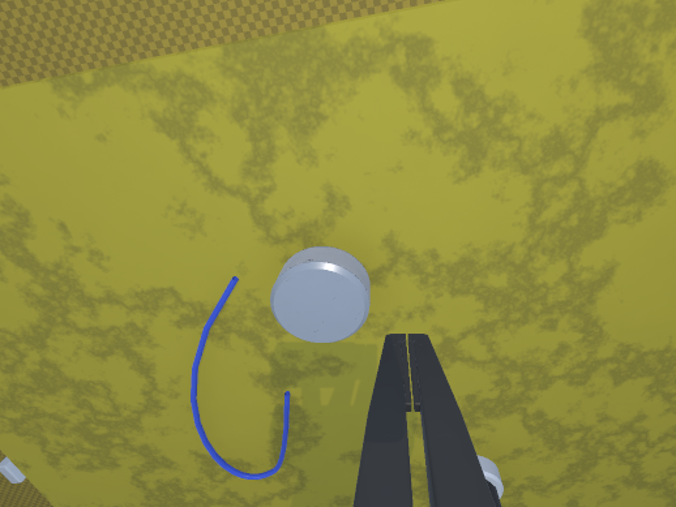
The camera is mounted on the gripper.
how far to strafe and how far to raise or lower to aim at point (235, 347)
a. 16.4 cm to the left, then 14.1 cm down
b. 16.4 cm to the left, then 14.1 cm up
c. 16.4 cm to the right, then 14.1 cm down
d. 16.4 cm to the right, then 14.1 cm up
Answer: a
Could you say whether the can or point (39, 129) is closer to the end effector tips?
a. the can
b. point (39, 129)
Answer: a
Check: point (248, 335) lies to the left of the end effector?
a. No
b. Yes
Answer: b
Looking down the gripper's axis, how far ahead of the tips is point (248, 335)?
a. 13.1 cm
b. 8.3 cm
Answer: a
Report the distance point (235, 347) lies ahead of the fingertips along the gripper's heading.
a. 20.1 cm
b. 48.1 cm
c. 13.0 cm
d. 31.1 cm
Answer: c
